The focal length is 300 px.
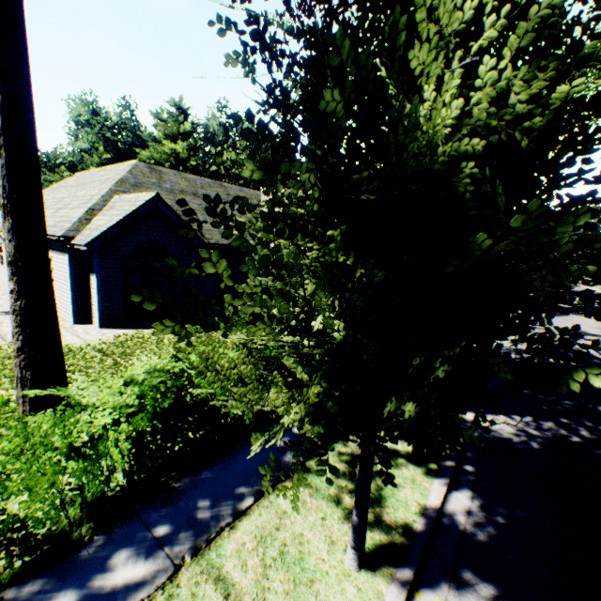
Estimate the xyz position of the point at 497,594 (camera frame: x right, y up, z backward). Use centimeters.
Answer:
(229, -343, -350)

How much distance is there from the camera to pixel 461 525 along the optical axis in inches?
172

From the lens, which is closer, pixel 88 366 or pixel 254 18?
pixel 254 18

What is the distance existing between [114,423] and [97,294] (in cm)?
934

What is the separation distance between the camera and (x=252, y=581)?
335 cm

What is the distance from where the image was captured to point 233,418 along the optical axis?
5254 millimetres

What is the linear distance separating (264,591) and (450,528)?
2.75 meters

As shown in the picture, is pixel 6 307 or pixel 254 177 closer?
pixel 254 177

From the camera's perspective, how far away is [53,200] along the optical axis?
1777 cm

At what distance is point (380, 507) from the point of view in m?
4.43

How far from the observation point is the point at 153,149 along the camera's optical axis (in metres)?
47.7

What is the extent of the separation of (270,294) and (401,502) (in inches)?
674

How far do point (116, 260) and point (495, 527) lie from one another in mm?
13362

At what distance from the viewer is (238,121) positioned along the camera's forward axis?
5.88ft

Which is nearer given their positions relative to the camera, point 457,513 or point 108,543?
point 108,543

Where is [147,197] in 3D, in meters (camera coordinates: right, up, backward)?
(-6.07, 4.09, -11.95)

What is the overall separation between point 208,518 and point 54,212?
16.8 meters

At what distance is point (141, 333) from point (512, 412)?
12116 mm

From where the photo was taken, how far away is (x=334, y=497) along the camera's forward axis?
179 inches

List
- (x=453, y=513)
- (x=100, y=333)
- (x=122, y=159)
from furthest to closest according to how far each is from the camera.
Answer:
(x=122, y=159) > (x=100, y=333) > (x=453, y=513)

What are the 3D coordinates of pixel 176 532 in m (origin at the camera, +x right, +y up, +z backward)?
(-1.59, -2.97, -3.84)

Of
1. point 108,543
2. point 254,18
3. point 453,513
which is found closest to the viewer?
point 254,18

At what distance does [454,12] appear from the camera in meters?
1.24
